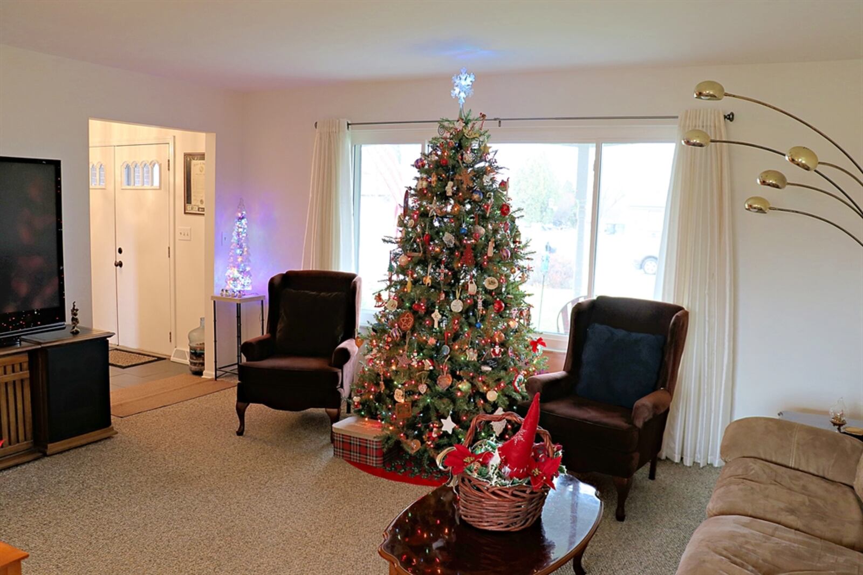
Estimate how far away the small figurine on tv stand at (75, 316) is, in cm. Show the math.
Endpoints: (75, 301), (74, 335)
Physical size ≈ 22.6 cm
Apparent size = √((75 − 74)² + (335 − 301)²) = 34 px
Focal length ≈ 650 px
Depth = focal length × physical size ÷ apparent size = 650 × 22.6 ÷ 34 = 432.1 cm
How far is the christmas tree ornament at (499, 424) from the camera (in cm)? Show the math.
Endpoints: (500, 407), (497, 436)
Physical size ≈ 14.5 cm
Apparent size = √((500 − 497)² + (436 − 407)²) = 29 px
Depth = focal length × physical size ÷ apparent size = 650 × 14.5 ÷ 29 = 325.0 cm
